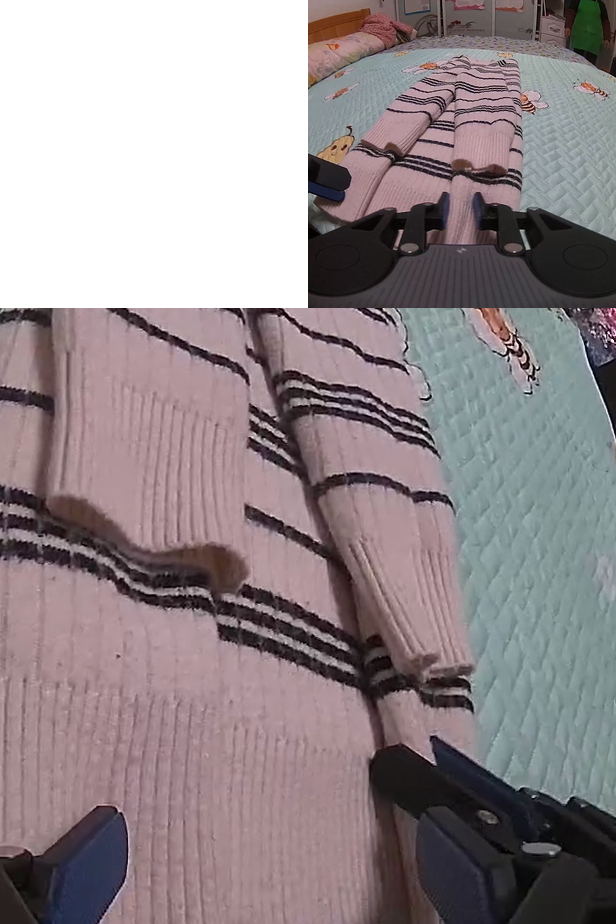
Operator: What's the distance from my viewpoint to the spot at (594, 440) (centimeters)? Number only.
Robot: 77.5
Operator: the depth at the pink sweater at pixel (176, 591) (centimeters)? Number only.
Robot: 19.8
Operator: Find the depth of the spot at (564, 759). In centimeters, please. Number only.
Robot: 40.8
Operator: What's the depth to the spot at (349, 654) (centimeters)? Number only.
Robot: 25.9
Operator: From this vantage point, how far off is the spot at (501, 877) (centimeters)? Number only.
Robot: 10.3
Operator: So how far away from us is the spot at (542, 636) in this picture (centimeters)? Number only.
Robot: 44.9
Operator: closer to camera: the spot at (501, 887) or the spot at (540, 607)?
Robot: spot at (501, 887)
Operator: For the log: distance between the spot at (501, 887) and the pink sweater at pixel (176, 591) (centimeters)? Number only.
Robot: 12.7
